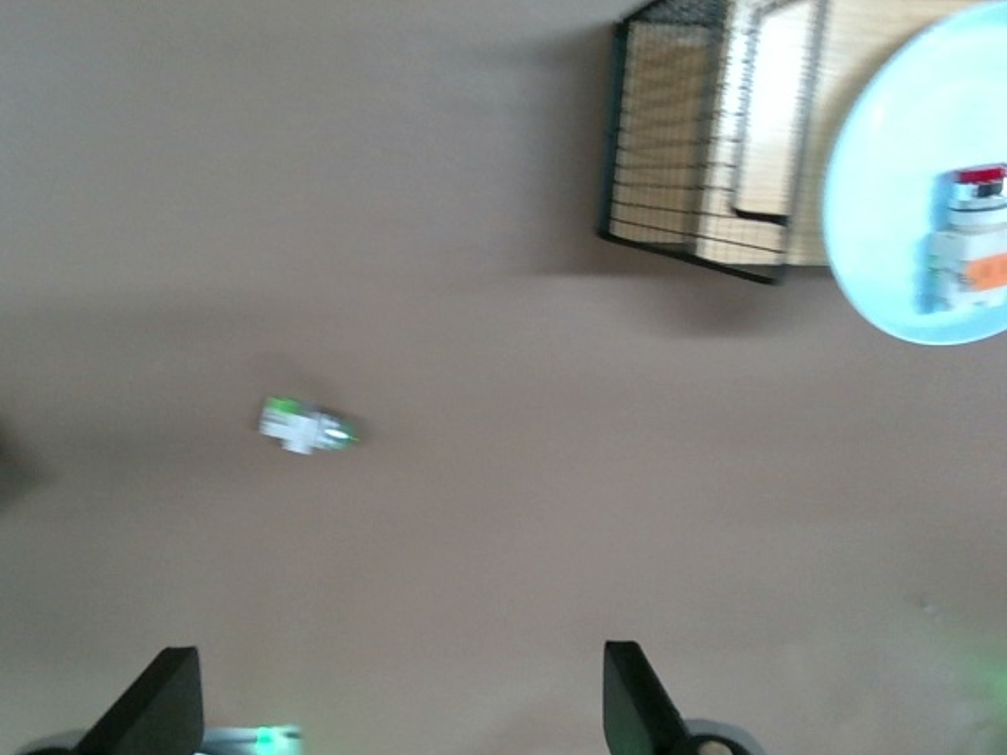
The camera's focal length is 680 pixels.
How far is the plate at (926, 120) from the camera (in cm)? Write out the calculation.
True size ≈ 17.5 cm
Edges: (914, 37), (914, 342)
Size in the image = 342 - 37 = 305 px
Distance = focal length · true size / size in the image = 680 · 17.5 / 305 = 39.0 cm
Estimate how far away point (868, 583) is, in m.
0.688
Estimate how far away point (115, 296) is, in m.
0.511
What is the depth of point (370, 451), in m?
0.577
